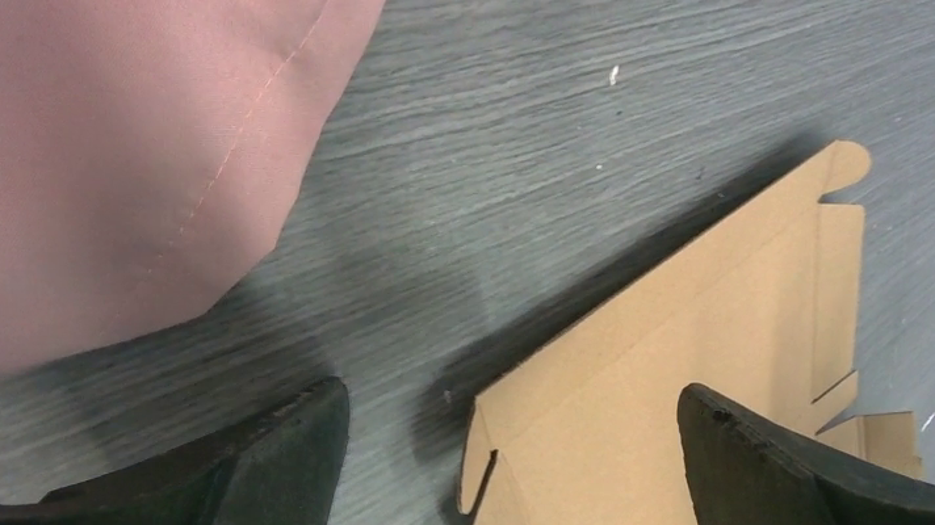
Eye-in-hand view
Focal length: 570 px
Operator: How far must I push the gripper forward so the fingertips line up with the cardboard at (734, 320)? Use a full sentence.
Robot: To be level with the cardboard at (734, 320), the gripper must still advance 81 mm.
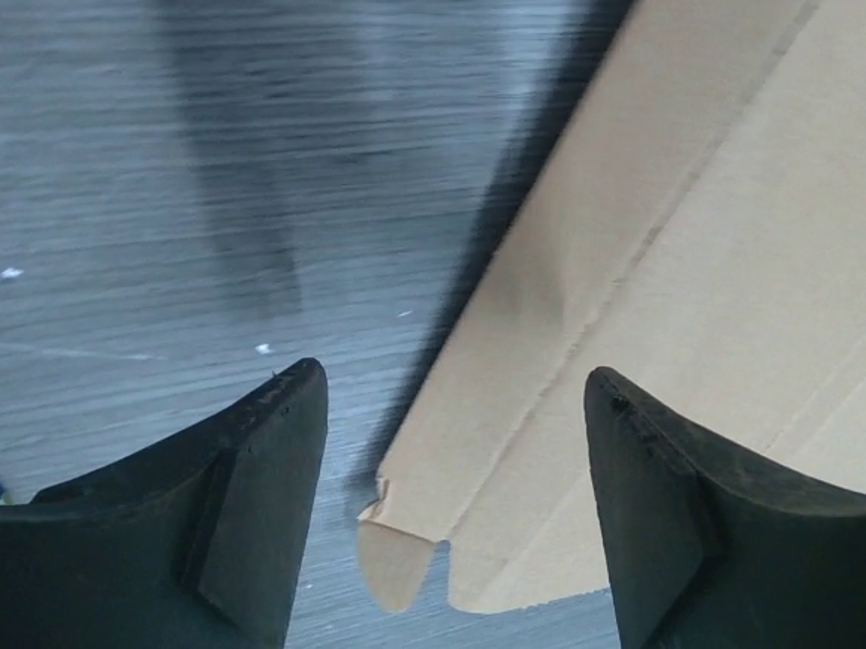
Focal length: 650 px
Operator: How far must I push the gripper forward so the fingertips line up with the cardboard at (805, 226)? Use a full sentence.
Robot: To be level with the cardboard, the gripper must still advance 60 mm.
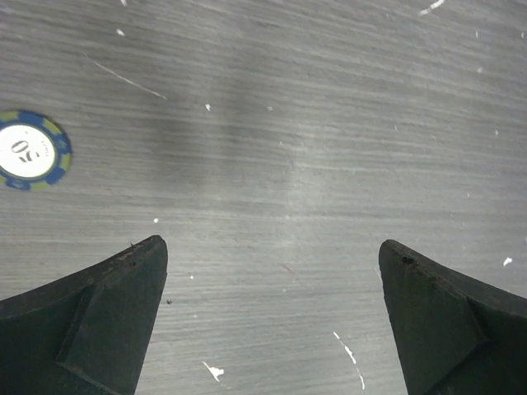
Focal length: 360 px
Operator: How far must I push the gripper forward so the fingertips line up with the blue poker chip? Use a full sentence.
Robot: To be level with the blue poker chip, the gripper must still advance 50 mm.
